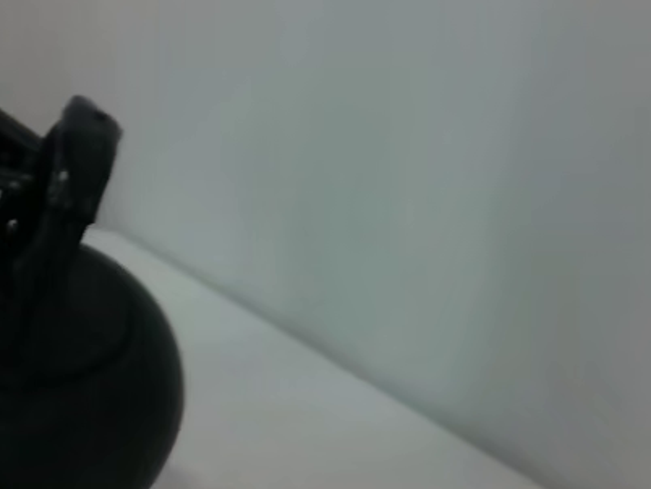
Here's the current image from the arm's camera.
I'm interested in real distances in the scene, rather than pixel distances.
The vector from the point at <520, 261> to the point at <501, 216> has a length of 25 mm.
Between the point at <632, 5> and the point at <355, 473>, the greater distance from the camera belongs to the point at <355, 473>.
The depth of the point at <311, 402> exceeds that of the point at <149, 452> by 235 mm.
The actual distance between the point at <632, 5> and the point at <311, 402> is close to 271 mm.
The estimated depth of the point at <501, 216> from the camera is 492 mm.
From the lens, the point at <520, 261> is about 488 mm away.
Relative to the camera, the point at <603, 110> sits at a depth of 437 mm.
